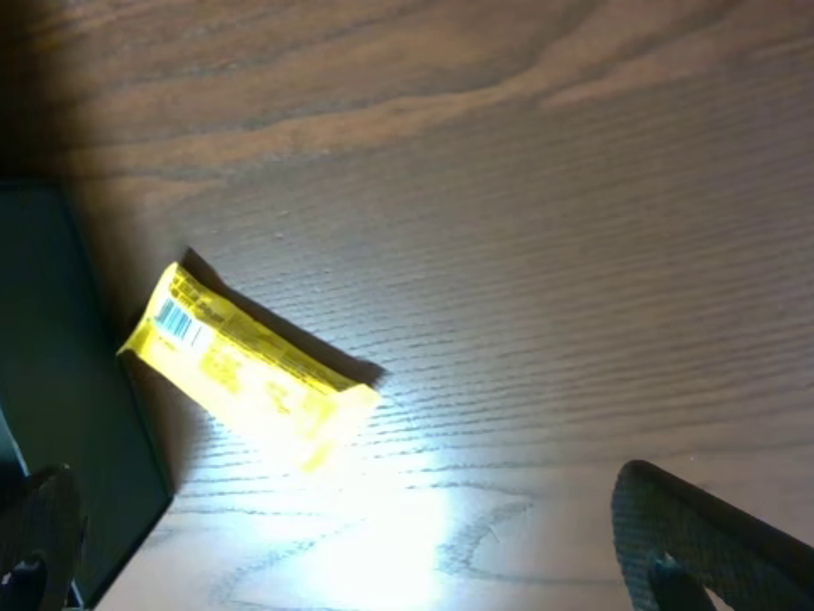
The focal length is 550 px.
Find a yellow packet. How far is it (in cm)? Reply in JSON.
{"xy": [285, 401], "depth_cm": 25.7}
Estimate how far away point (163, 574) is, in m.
0.32
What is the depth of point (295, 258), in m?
0.26
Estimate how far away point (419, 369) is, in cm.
26.1
